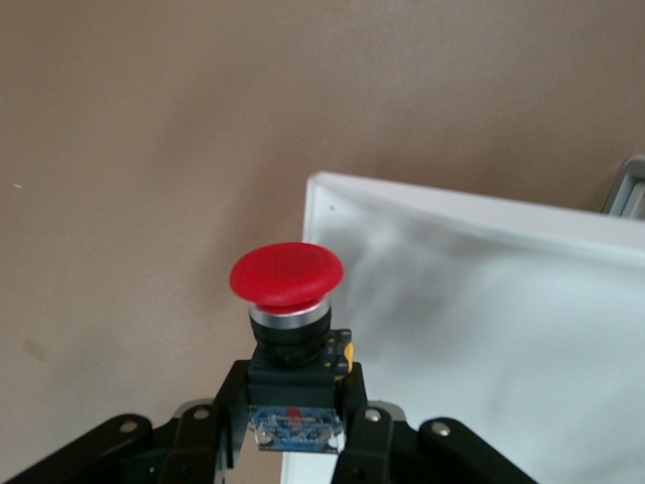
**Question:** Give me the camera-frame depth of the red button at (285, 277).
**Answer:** Approximately 5.0 inches

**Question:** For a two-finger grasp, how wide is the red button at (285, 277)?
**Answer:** Approximately 1.5 inches

